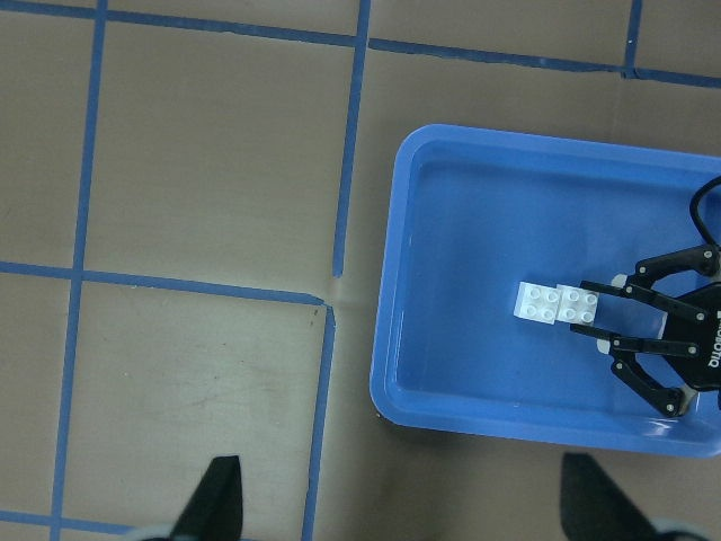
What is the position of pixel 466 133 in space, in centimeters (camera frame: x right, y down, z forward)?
(8.9, -11.9, 44.8)

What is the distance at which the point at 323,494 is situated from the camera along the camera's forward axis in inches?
19.43

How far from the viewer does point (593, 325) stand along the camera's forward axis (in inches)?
19.07

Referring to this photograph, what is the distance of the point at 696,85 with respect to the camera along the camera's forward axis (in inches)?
18.78

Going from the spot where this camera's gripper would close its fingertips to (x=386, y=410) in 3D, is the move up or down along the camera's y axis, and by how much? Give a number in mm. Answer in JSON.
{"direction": "down", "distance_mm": 64}

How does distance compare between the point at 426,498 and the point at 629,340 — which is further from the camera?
the point at 426,498

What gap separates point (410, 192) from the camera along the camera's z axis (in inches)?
18.53

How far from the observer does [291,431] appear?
0.492m

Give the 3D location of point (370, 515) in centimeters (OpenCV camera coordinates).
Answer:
(0.6, 23.0, 49.4)

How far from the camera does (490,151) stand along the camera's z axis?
0.457m

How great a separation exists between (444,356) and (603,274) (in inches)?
6.50

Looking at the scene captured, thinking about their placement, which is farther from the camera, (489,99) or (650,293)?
(489,99)

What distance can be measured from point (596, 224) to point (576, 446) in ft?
0.685

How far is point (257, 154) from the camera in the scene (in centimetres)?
48.2

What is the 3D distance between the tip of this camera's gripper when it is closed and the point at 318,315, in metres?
0.332

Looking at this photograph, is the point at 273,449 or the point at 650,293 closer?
the point at 650,293

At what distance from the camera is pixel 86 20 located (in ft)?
1.567

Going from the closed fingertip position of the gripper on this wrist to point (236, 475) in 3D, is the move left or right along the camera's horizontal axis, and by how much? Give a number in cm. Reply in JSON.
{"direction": "left", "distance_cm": 4.6}

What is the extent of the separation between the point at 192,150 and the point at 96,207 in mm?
104

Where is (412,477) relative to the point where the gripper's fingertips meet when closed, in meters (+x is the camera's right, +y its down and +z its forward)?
(0.034, 0.135, 0.332)

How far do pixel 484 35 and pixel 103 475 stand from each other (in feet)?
1.781

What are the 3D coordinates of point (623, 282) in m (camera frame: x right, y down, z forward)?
(0.221, 0.008, 0.444)

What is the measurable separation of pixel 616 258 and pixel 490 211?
0.125 meters

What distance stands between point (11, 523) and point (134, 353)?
8.07 inches

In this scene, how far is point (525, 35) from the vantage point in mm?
476
